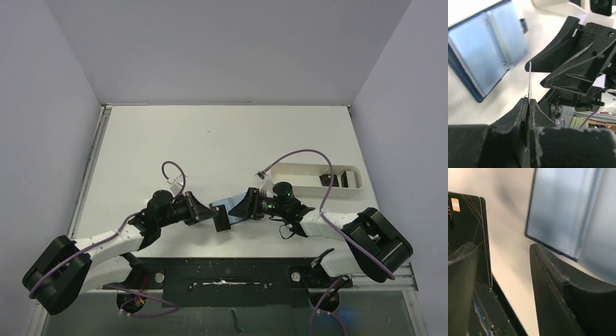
How far is the black credit card @ column 466, row 218 laterally from where the fingertips are? (in centimeters) Number only. Count right as positive. -3.1
Looking down the gripper's axis, how far ahead of the tips is the black credit card @ column 466, row 218? (in centimeters) Number only. 2.5
